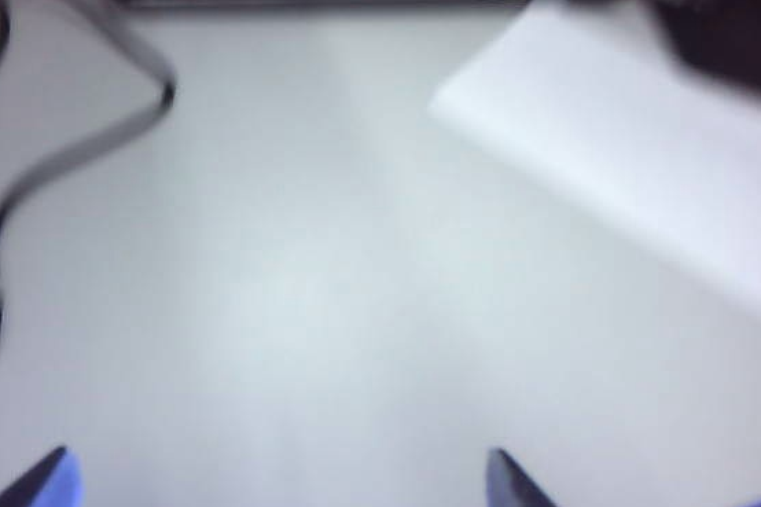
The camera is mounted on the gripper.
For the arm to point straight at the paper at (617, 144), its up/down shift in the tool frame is 7.2 cm down.
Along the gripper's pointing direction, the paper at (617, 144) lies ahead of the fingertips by 29.0 cm.
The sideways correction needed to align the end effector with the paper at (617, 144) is 17.6 cm to the right.
